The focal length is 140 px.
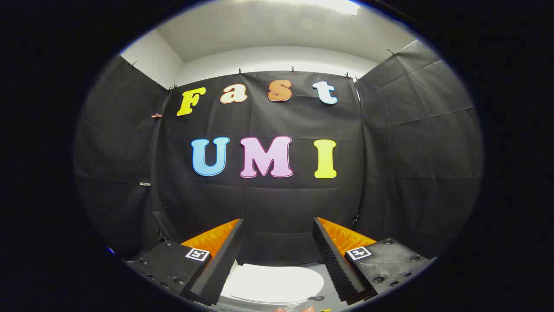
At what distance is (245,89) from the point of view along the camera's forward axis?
1.00m

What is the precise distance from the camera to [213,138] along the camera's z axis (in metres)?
0.95

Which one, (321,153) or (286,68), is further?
(286,68)

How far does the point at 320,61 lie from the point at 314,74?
0.40 meters

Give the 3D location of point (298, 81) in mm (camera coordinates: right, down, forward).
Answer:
(153, -761, 1011)

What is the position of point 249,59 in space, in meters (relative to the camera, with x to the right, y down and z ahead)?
(-0.364, -1.297, 1.153)

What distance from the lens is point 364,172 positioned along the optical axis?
934 millimetres

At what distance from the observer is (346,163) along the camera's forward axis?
36.89 inches

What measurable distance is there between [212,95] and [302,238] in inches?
60.85

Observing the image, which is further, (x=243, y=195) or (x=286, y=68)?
(x=286, y=68)

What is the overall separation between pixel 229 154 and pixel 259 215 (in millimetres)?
542

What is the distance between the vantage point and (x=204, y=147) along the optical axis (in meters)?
0.94

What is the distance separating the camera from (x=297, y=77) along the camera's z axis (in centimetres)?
101.7

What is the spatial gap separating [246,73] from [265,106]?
0.51 m

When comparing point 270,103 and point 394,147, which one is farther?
point 270,103

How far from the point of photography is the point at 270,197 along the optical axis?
91.4 cm

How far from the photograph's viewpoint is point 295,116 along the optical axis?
0.97 m
